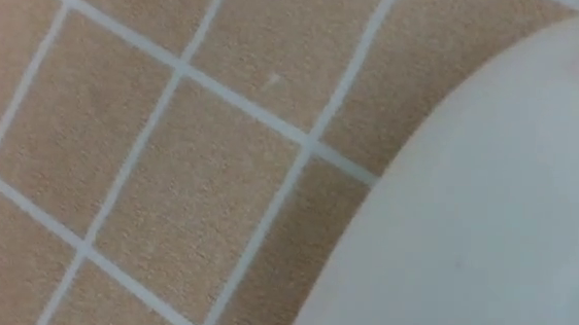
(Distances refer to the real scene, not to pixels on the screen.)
Query: Measure the straight-line distance from point (113, 192) to point (406, 26). No need to be exact.
Result: About 3 inches
Query: Looking at this photo, what's the depth of point (113, 192)? No need to be exact.
Result: About 9 inches
Query: Depth of point (256, 15) from the viewer? No need to be exact.
Result: About 8 inches
Query: What's the camera depth reading for point (406, 26)? No need to be exact.
Result: About 8 inches
Query: How far is point (233, 226) from me, looking through this camera? No need to be exact.
Result: About 8 inches
Query: From the camera's point of view, how much farther is point (287, 5) than point (532, 186)? No need to be exact.
Result: About 3 inches
Query: For this image, determine the depth of point (331, 42). No need to be exact.
Result: About 8 inches
